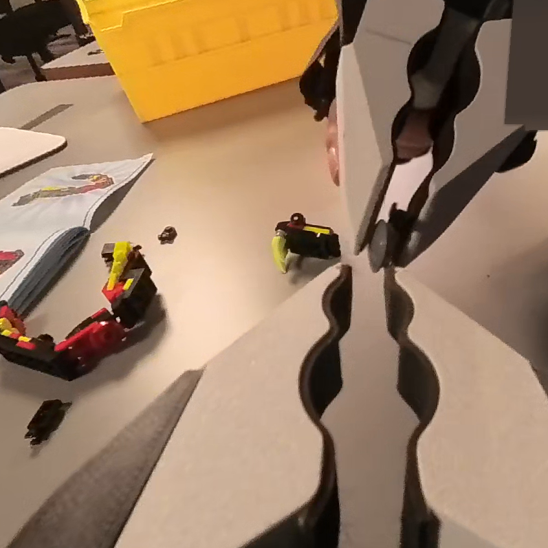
Query: What's nearer the camera in this picture, point x=382, y=32 or point x=16, y=98?
Result: It's point x=382, y=32.
Query: Find the distance between point x=70, y=503 and point x=547, y=217. Measure in centimeters.
Result: Looks like 30.2 centimeters.
Query: Depth ordering question: point x=547, y=217 in front of point x=325, y=440 relative to the camera? Write 1 for yes and 0 for no.
Result: 0
Query: Please tell me the depth of point x=481, y=162 as seen from the camera. Measure in centimeters.
Result: Approximately 15.4 centimeters.
Query: What's the depth of point x=70, y=503 in this frame in centimeters?
Result: About 7.5 centimeters from the camera.
Query: Quick one: depth of point x=208, y=306 in centimeters?
Result: Around 30.6 centimeters.
